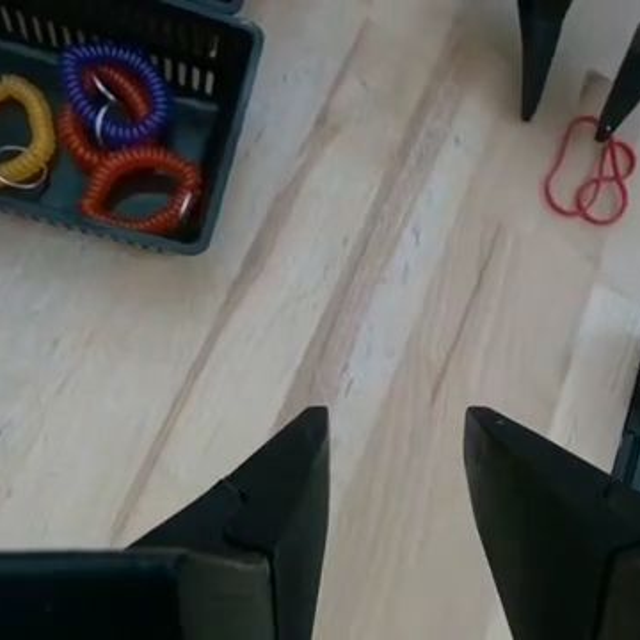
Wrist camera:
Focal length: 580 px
Operator: Pushed sideways the long way to the frame's border, which border does the yellow elastic hit, left or right?
Robot: right
Operator: Should a hand pushing the yellow elastic toward the gripper rest on its left side, camera's view?
Robot: yes
